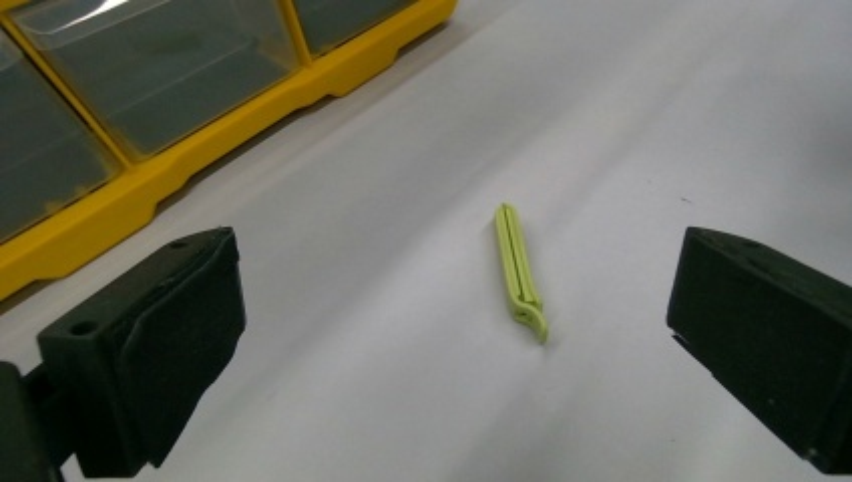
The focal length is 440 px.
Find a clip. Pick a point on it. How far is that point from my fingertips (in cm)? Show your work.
Where the fingertips would meet: at (465, 249), depth ~ 11.2 cm
Clip: at (519, 272), depth ~ 17.9 cm
Ahead = object depth - fingertip depth = 17.9 - 11.2 = 6.7 cm
Right of the fingertips ~ 2.8 cm
Down from the fingertips ~ 1.1 cm
Distance = sqrt(ahead**2 + right**2 + down**2) = sqrt(6.7**2 + 2.8**2 + 1.1**2) = 7.3 cm
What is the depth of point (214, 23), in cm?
22.7
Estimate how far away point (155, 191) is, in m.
0.235
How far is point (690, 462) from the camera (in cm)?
13.9
